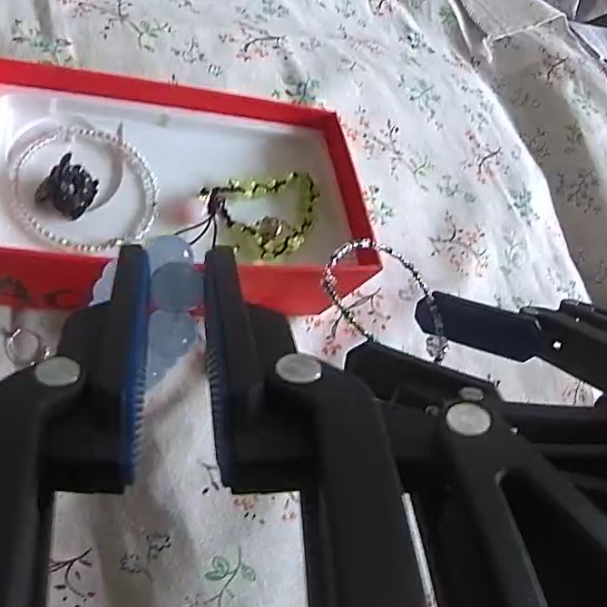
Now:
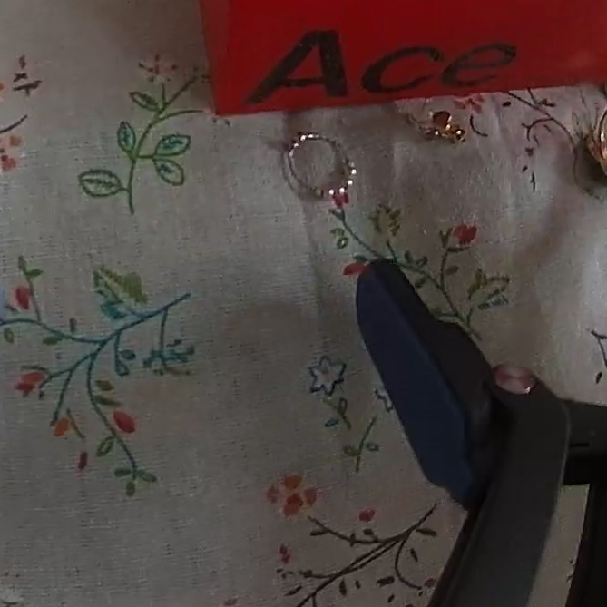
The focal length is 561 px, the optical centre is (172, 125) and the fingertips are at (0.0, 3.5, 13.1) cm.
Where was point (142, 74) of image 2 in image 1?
out of view
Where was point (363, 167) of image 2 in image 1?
[53, 350]
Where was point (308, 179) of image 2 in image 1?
[19, 356]
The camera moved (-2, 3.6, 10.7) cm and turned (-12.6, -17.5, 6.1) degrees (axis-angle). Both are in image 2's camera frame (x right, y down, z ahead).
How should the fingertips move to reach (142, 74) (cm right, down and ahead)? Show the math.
Match in image 1: out of view, so can't triangulate
Depth by eye ~ 14.4 cm
Right of the camera = (x - centre x) * depth / focal length = (142 - 172) * 14.4 / 561 = -0.8 cm
Down from the camera = (y - centre y) * depth / focal length = (74 - 125) * 14.4 / 561 = -1.3 cm
From the fingertips = (right, down, depth) - fingertips = (-0.8, -1.3, 14.4) - (0.0, 3.5, 13.1) = (-0.8, -4.8, 1.3) cm
Is that point where the fingertips would close? no
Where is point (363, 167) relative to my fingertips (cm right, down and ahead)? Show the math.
Match in image 1: (53, 350)
Lens distortion: too large to triangulate
Depth by eye ~ 13.6 cm
Right of the camera ~ 4.8 cm
Down from the camera ~ 1.1 cm
From the fingertips = (right, down, depth) - fingertips = (4.8, 1.1, 13.6) - (0.0, 3.5, 13.1) = (4.8, -2.4, 0.5) cm
Is that point where the fingertips would close? no
